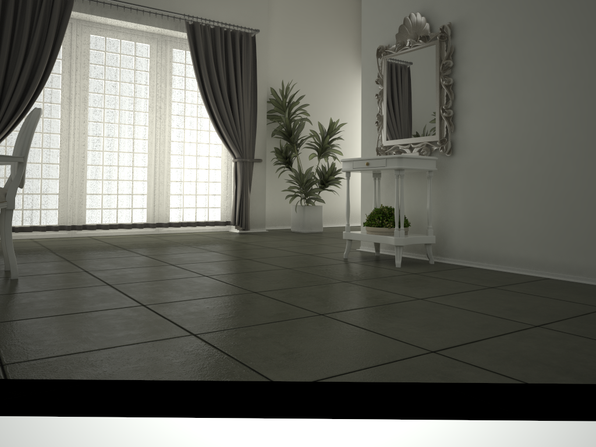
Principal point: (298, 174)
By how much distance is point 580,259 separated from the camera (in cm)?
311

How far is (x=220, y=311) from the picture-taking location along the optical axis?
7.45 ft

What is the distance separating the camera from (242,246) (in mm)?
4990

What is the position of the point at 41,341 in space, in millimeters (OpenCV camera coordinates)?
(-893, 581, 1786)

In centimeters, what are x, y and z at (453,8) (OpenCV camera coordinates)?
(119, -128, 395)

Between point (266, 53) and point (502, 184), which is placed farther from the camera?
point (266, 53)

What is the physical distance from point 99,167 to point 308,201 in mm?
2585

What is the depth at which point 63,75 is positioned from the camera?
550cm

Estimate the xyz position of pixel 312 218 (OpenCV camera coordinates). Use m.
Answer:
(0.20, 0.58, 6.82)

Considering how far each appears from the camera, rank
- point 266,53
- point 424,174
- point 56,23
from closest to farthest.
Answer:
1. point 424,174
2. point 56,23
3. point 266,53

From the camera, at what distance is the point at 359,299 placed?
2.55 metres

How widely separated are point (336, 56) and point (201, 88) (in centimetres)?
272

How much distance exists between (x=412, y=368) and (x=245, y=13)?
6.08 m

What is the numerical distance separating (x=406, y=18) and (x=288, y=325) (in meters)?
3.10

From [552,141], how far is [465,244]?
972mm

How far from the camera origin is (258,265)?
369cm

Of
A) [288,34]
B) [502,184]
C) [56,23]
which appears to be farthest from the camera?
[288,34]

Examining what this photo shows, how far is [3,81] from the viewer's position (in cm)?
517

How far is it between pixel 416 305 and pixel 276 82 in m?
5.49

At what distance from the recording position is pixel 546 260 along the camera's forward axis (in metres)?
3.29

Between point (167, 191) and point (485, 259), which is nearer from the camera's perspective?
point (485, 259)

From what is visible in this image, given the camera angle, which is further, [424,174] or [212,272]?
[424,174]

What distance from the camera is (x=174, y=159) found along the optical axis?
621 centimetres
